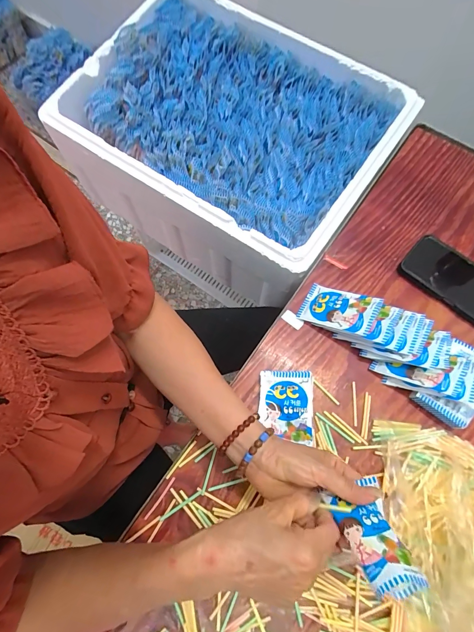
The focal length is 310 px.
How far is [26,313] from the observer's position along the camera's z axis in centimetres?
19.6

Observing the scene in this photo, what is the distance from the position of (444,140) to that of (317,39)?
28.6 centimetres

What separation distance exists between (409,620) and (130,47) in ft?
3.32

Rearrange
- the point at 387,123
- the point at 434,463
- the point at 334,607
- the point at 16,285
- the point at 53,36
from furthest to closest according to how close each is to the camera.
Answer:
the point at 53,36 → the point at 387,123 → the point at 434,463 → the point at 334,607 → the point at 16,285

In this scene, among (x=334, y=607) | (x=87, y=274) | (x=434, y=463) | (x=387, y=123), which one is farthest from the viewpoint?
(x=387, y=123)

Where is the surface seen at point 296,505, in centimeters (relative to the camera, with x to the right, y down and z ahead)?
(5.5, 17.8, 26.9)

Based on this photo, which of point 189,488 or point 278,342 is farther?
point 278,342

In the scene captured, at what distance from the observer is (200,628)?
0.32 meters

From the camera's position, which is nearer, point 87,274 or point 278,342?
point 87,274

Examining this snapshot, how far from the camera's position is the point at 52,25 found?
4.534 feet

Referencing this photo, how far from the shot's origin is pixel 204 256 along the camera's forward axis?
649 millimetres

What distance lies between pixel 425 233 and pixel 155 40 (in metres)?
0.64

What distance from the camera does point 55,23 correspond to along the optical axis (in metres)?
1.39

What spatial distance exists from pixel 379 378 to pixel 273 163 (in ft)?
1.40

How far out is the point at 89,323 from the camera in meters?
0.23

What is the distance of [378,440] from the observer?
40.5 cm

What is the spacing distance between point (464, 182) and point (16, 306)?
677mm

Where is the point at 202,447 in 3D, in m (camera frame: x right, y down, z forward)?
(-0.049, 0.184, 0.402)

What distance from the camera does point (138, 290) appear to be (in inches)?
12.76

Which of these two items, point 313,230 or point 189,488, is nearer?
point 189,488

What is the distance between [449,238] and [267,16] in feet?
1.77

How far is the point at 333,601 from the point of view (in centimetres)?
33.6

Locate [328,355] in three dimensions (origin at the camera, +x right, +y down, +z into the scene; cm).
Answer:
(13.3, 6.3, 45.5)
